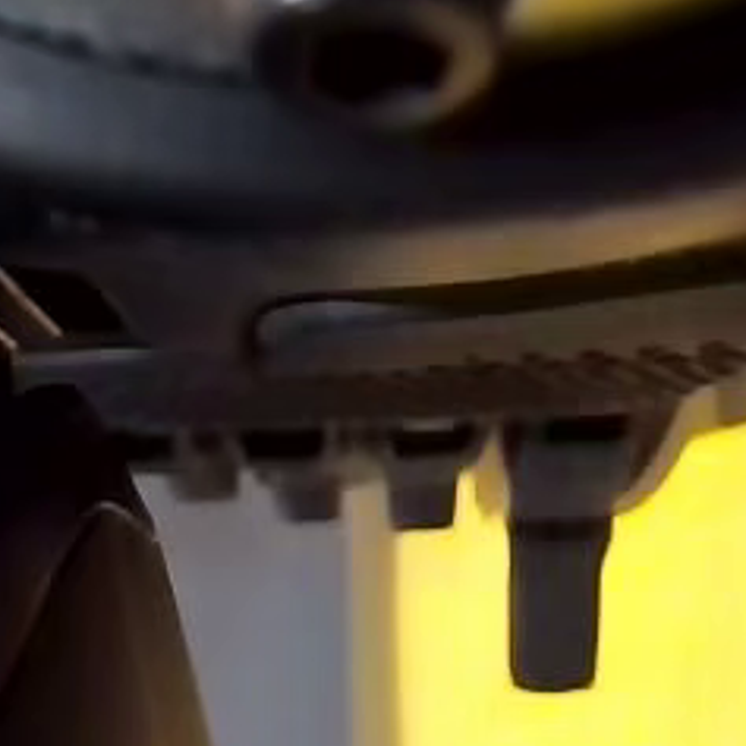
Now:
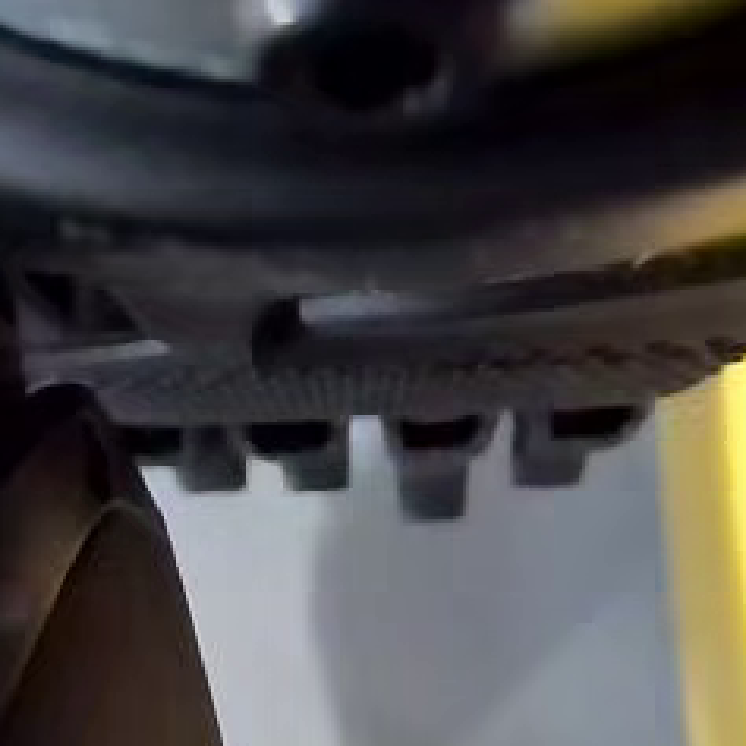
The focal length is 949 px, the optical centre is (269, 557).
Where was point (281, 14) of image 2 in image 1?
moved
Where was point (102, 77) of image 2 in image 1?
moved
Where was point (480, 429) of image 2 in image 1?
on the gripper
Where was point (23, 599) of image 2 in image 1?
on the gripper
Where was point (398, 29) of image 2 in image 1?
on the gripper
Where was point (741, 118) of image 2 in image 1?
on the gripper
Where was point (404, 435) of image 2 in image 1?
on the gripper
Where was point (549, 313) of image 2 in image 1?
on the gripper
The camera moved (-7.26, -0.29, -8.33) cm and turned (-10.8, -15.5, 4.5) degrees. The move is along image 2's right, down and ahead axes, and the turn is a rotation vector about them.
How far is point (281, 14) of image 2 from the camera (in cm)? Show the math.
Same point in image 1: it moved, so can't triangulate
Estimated depth ~ 4.8 cm
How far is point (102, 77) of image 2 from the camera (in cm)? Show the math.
Same point in image 1: it moved, so can't triangulate
Estimated depth ~ 5.3 cm
